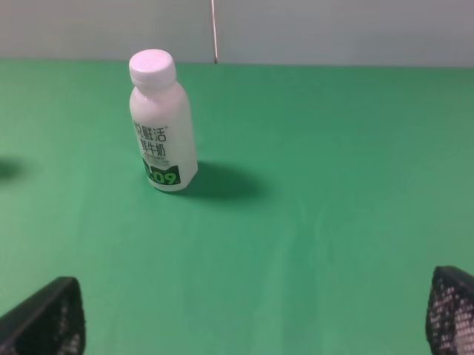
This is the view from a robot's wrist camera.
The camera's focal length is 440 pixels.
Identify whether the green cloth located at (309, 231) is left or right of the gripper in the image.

To center on the green cloth located at (309, 231), the arm must translate right.

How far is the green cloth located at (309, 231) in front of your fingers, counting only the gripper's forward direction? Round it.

Looking down the gripper's axis, the fingertips are behind the green cloth located at (309, 231) by 0.30 m.

